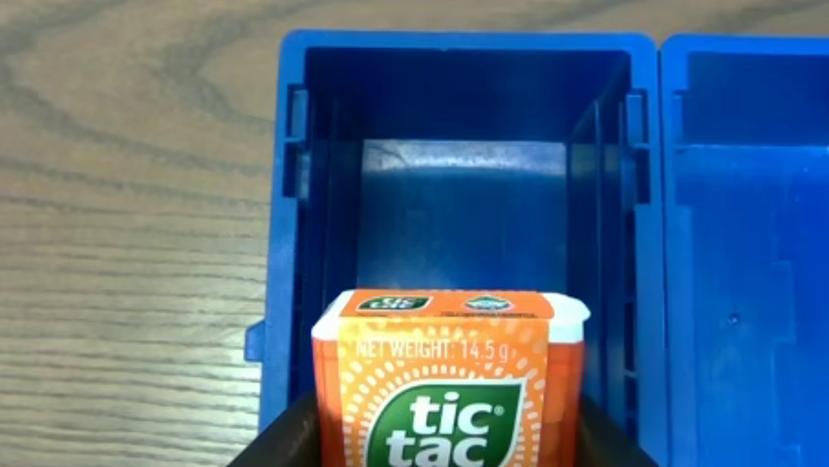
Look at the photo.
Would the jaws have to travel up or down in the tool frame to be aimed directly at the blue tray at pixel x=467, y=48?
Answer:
up
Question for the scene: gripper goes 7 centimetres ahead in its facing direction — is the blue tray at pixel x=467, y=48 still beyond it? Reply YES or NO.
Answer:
YES
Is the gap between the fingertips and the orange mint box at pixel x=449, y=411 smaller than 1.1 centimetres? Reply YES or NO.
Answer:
NO
